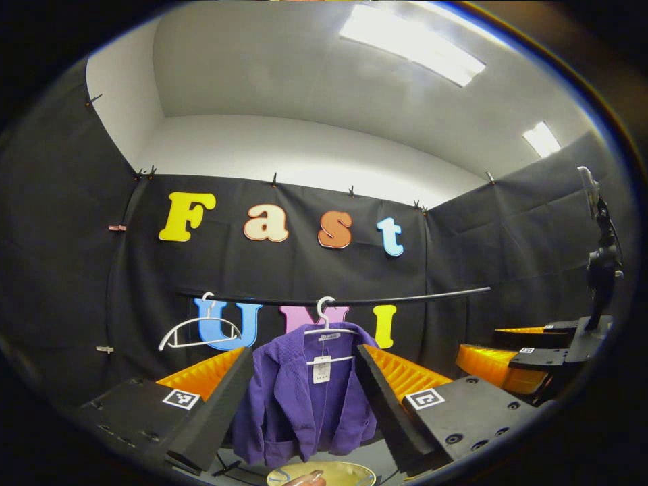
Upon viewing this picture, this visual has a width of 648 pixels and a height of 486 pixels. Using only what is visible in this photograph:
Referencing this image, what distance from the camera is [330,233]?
1.200 m

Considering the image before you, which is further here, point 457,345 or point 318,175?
point 318,175

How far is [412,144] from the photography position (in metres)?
2.471

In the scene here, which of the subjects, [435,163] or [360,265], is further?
[435,163]

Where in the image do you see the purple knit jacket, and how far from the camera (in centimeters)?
(305,397), 36.2 centimeters

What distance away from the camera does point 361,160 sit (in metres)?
2.101

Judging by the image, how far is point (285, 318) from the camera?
954 mm

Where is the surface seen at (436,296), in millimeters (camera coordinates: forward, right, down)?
(456, 273, 144)

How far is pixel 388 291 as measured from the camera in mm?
1138

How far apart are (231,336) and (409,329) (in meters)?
0.947

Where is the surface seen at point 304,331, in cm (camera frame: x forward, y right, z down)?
(45.6, -4.2, 23.1)

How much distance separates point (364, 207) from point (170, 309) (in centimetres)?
129.3

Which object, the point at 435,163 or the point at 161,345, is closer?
the point at 161,345

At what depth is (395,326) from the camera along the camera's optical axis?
3.514ft

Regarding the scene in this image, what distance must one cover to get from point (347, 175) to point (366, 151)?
21.77 inches

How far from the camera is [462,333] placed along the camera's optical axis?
2.824 feet

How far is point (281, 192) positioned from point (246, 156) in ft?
3.113

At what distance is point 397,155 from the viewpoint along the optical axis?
229.9cm
